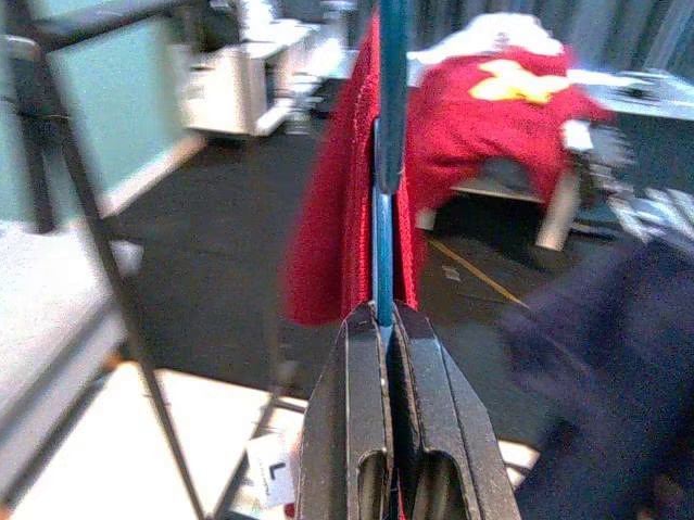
Is it the case that the surface at (234,406) is closer to the camera than the surface at (448,365)?
=> No
What's the distance between the surface at (589,190) and the surface at (393,499)? Measure in cm.
=> 121.8
How far away from the viewer does the surface at (589,190) sit? Measure in cm.
=> 110.2
As seen in the photo, which lies farther from the camera: the surface at (20,377) or the surface at (448,447)?
=> surface at (20,377)
